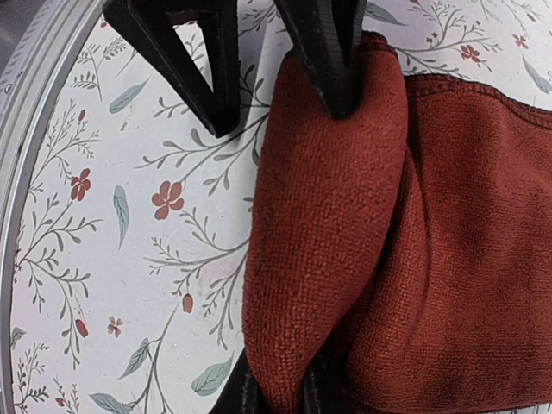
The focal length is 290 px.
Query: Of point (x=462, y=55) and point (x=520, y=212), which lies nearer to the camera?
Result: point (x=520, y=212)
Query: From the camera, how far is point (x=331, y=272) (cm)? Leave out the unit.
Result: 7.4
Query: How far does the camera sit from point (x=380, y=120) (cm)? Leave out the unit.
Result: 8.5
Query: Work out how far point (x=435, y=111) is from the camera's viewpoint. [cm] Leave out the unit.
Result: 10.8
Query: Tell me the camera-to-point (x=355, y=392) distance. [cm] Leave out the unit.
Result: 9.0
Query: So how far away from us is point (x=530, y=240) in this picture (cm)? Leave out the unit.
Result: 9.1
